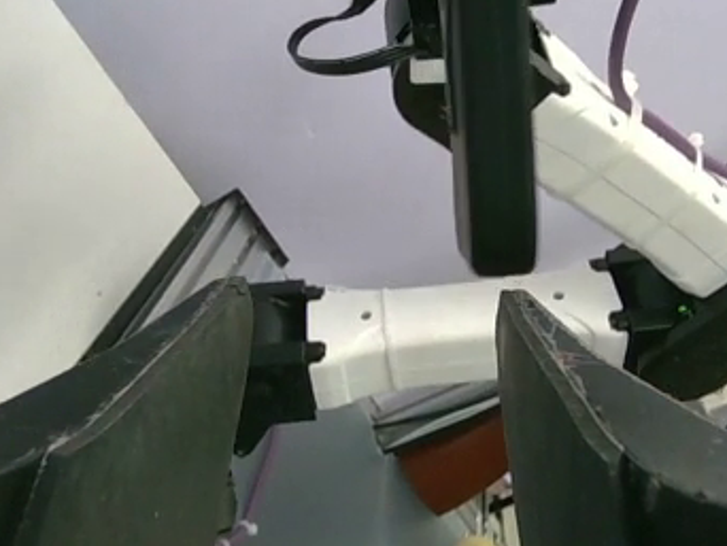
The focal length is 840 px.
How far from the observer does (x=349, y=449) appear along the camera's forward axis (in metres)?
0.831

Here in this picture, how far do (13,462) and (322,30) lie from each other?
0.711m

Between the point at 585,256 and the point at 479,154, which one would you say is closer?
the point at 479,154

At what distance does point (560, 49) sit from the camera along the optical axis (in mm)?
396

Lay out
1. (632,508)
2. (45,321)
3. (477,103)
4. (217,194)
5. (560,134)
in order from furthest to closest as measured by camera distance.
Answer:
(217,194) > (45,321) > (560,134) > (477,103) > (632,508)

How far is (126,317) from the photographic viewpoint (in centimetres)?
61.9

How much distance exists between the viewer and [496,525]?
3.457 feet

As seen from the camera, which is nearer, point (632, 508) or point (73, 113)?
point (632, 508)

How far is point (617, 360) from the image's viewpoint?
1.640ft

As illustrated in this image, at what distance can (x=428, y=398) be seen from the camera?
892 millimetres

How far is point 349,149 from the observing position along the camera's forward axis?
2.662ft

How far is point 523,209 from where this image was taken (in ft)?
0.465

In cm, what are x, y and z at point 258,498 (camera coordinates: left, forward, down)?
(8.1, 67.4, 17.5)

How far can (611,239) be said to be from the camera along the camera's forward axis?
2.796 ft

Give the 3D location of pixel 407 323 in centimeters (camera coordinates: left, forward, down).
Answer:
(-2.7, 50.8, 3.0)

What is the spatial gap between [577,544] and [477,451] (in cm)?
80.8

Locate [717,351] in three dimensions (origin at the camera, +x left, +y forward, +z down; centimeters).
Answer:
(-20.7, 48.5, 4.6)

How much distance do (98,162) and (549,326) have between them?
0.605m

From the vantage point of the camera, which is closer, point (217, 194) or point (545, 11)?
point (545, 11)

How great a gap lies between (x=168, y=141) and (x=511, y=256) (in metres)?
0.717

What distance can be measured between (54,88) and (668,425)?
0.652 metres

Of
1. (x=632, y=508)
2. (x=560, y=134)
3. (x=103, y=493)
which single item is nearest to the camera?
(x=632, y=508)

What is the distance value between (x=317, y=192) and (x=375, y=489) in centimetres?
30.0
